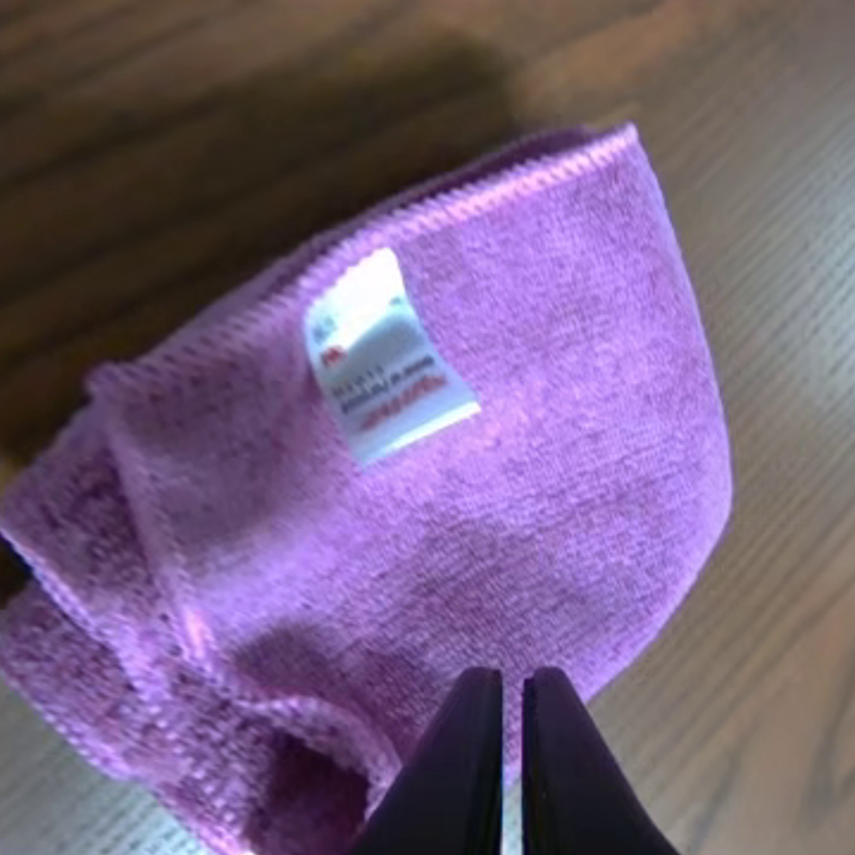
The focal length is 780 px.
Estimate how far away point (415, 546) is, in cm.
14.1
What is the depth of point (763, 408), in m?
0.24
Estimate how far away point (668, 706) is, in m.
0.23
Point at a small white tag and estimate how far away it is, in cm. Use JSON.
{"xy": [396, 394], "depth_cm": 12.7}
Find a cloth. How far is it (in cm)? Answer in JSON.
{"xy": [248, 622], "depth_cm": 12.3}
